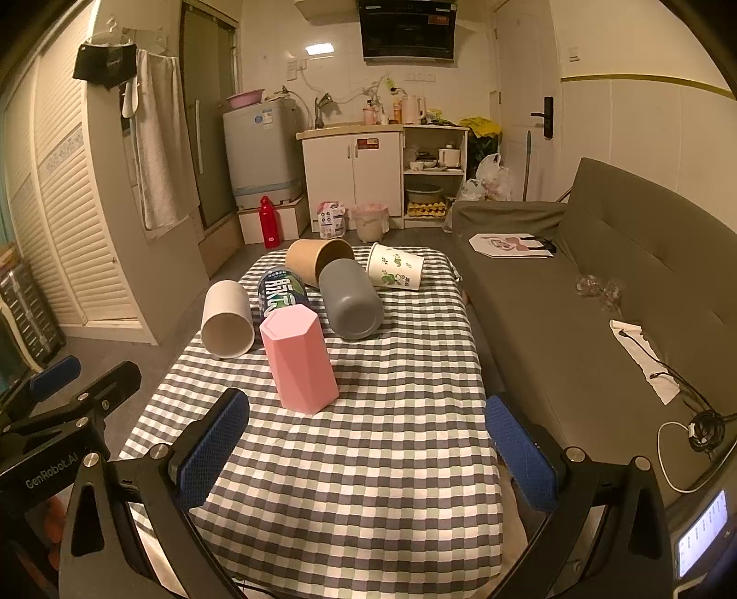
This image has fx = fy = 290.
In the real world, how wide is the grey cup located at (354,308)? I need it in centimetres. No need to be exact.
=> approx. 6 cm
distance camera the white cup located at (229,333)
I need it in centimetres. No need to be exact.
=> approx. 33 cm
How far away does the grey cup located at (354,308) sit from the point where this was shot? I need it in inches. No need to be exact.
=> approx. 13 in
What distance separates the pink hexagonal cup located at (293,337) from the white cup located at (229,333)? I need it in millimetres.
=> approx. 159 mm
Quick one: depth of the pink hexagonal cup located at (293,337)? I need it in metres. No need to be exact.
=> approx. 0.23 m
